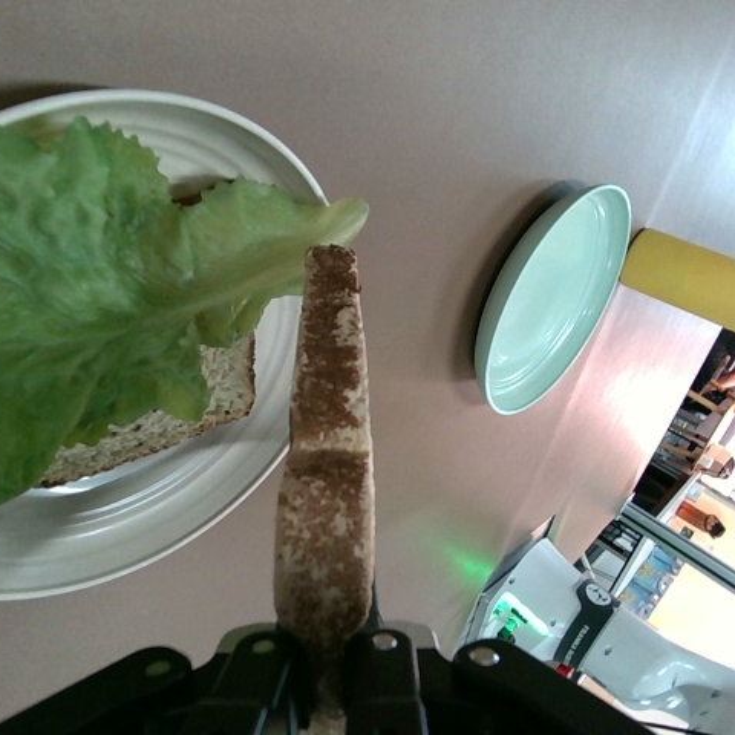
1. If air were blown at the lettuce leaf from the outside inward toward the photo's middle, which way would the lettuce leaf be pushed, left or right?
Right
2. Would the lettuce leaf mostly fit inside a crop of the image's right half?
No
